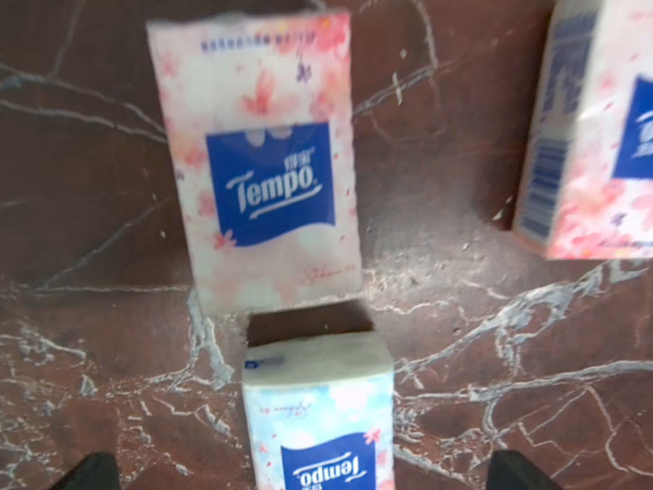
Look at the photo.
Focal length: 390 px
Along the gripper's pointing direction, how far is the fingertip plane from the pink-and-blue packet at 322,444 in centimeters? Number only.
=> 2.9
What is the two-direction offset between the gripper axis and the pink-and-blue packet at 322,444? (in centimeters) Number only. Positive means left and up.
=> (-0.7, -3.0)
